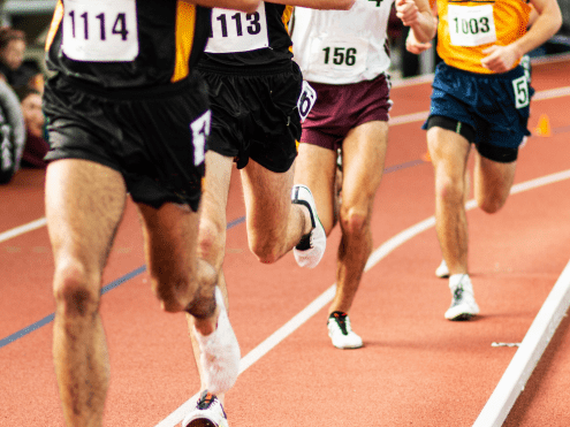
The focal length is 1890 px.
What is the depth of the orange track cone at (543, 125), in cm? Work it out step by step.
Endpoints: (542, 114), (545, 137)
Actual span ≈ 30.6 cm
Span in pixels = √((545 - 542)² + (137 - 114)²) = 23 px
Depth = focal length · actual span / span in pixels = 1890 · 30.6 / 23 = 2514.5 cm
